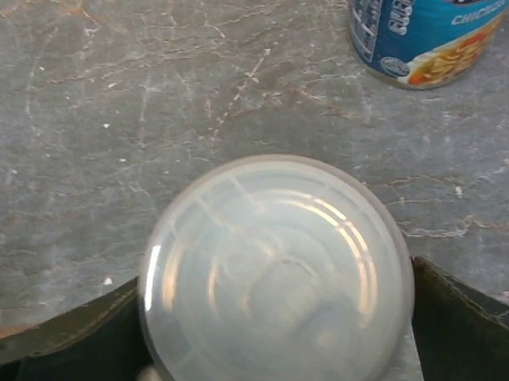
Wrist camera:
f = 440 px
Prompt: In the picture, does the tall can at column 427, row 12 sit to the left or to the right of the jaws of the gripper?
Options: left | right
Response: right

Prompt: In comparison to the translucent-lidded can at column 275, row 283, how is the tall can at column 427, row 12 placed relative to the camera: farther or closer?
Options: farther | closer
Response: farther

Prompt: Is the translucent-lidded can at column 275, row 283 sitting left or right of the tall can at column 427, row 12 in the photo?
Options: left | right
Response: left

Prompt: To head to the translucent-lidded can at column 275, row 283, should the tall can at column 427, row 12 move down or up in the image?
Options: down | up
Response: down

